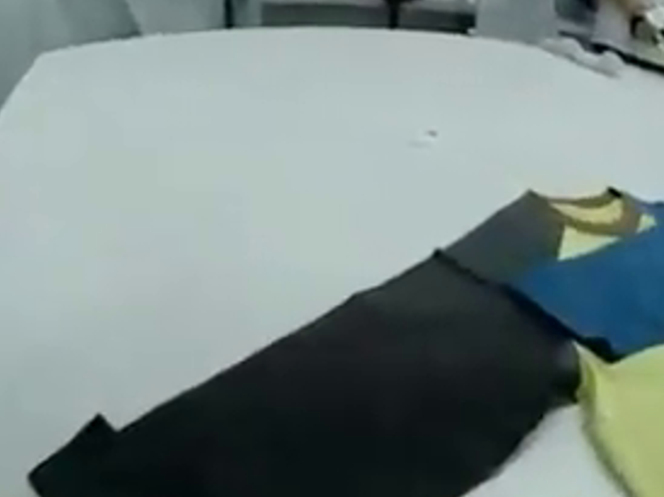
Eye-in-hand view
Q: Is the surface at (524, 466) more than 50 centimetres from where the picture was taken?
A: No
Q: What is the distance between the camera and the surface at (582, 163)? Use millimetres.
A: About 535 millimetres
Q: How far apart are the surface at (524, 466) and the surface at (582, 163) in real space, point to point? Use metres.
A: About 0.425 metres
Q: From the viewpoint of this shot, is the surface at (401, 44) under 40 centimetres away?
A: No
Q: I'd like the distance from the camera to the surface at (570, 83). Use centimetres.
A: About 89.0 centimetres
